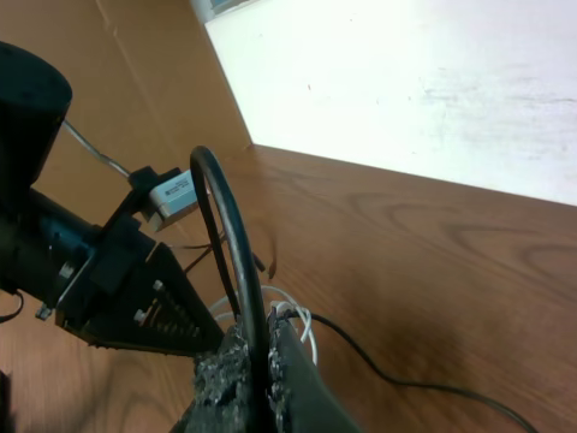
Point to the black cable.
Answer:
[241,245]

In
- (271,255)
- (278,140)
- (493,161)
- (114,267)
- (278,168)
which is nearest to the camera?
(114,267)

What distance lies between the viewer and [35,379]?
563 millimetres

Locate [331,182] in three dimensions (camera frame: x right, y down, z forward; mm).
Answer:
(82, -68, 782)

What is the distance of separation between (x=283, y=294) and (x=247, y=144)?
2.236 ft

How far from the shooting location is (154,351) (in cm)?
23.3

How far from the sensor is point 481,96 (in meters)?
0.526

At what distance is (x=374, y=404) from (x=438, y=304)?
13.9 cm

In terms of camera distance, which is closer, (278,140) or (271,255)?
(271,255)

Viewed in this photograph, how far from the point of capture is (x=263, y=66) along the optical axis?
887mm

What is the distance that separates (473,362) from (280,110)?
27.34 inches

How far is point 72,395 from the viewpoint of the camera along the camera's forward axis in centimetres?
51.2

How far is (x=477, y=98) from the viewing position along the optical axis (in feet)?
1.741

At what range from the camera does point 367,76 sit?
65.7cm

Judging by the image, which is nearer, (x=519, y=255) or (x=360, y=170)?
(x=519, y=255)

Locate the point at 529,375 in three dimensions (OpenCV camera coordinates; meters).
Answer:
(0.211, 0.140, 0.363)

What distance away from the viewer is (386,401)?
1.250ft

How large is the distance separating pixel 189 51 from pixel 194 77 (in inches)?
2.61
